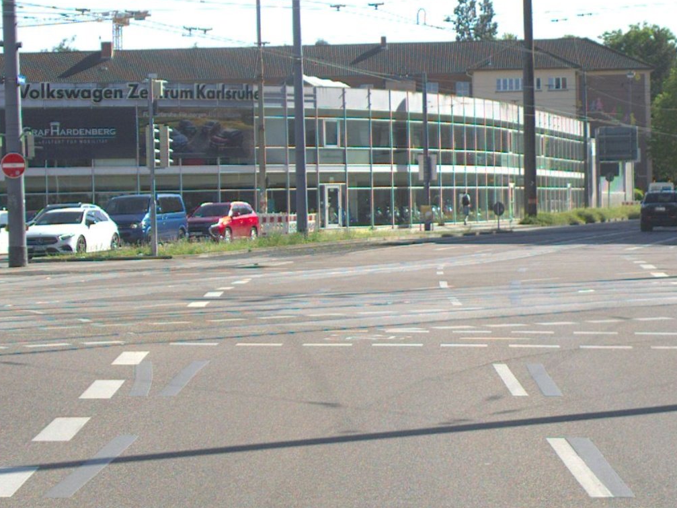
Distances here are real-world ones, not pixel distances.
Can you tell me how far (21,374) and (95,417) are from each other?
3.46 metres

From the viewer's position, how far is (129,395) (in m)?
18.4

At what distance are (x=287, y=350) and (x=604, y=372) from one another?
3.55 metres

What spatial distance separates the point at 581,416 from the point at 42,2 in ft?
131

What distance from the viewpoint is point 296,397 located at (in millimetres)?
18297

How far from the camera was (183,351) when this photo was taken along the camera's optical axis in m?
22.5

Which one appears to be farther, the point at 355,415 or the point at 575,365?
the point at 575,365

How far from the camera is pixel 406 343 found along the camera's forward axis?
2331 centimetres

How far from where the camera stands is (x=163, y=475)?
13.3m

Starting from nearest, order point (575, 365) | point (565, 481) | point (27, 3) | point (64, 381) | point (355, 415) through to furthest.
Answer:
point (565, 481), point (355, 415), point (64, 381), point (575, 365), point (27, 3)

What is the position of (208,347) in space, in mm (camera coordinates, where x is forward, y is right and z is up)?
(23057, -1297, -927)

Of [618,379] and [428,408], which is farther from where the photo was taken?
[618,379]

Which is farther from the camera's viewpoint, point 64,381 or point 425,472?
point 64,381

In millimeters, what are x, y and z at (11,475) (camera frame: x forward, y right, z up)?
(13462, -1909, -1282)

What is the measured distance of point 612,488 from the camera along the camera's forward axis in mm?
12730

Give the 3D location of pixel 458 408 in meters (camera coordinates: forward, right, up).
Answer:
(17.40, 0.91, -1.15)

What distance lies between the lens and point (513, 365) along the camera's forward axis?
69.0ft

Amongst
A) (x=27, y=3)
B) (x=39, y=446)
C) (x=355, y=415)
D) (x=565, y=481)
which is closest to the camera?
(x=565, y=481)

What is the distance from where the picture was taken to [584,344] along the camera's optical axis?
23306 millimetres

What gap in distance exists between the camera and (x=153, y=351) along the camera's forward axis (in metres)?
22.4

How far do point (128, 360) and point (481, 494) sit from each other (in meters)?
9.51

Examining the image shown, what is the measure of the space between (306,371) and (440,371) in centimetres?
118

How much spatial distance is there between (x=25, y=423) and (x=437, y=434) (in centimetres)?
298
